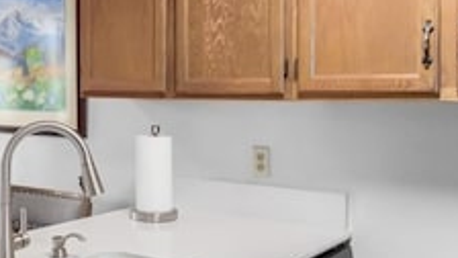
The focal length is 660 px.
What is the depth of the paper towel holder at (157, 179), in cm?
237.8
